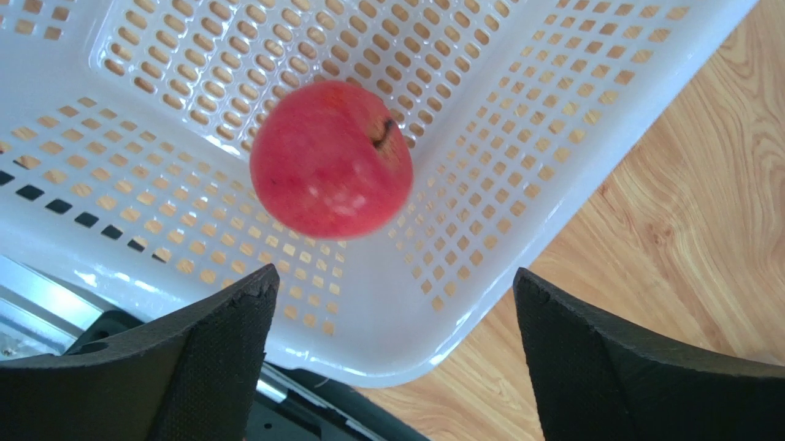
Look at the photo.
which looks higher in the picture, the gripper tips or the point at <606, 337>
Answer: the gripper tips
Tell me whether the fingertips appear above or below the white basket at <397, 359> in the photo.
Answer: above
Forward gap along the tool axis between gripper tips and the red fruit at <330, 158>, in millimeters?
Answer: 59 mm
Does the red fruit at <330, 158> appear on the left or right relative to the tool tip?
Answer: left
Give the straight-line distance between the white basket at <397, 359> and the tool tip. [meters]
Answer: 0.07 m
